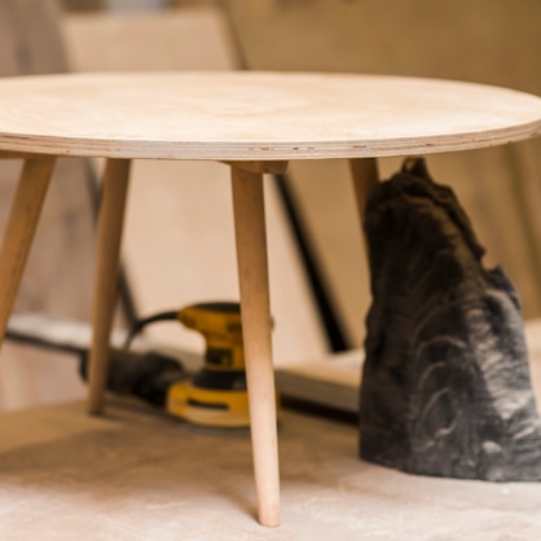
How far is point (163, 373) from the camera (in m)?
3.302
